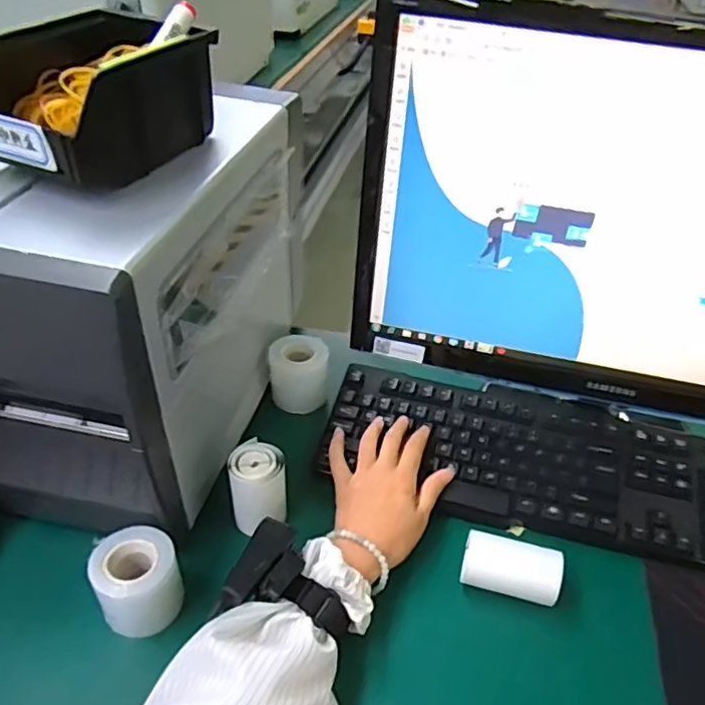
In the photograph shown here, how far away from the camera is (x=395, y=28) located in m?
0.47

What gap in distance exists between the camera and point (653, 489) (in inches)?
21.73

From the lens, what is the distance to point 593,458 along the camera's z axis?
1.874ft

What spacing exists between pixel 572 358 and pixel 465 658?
28.2 centimetres

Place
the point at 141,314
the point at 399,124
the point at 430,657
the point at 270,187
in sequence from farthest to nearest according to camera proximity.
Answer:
the point at 270,187 > the point at 399,124 > the point at 430,657 > the point at 141,314

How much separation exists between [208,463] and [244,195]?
236 mm

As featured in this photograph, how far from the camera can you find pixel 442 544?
1.730ft

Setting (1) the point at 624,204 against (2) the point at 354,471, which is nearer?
(1) the point at 624,204

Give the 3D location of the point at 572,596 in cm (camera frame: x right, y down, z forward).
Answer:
(18.5, 20.6, 49.1)

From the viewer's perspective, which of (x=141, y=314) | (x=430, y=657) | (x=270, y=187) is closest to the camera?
(x=141, y=314)

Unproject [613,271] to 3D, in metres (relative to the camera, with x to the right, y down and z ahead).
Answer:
(0.224, -0.069, 0.516)

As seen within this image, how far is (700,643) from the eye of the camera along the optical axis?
18.23 inches

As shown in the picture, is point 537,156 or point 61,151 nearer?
point 61,151

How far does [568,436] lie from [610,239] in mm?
199

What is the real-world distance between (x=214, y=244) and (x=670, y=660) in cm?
48.4

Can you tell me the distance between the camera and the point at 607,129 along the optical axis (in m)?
0.47

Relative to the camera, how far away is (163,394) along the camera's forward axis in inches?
17.10

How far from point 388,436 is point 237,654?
0.25 metres

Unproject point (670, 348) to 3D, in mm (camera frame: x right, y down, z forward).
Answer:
(286, -3, 534)

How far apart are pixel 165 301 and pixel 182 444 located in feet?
0.43

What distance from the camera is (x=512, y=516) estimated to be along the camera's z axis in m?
0.54

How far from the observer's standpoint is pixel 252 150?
1.764 ft

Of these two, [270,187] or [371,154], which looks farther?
[270,187]
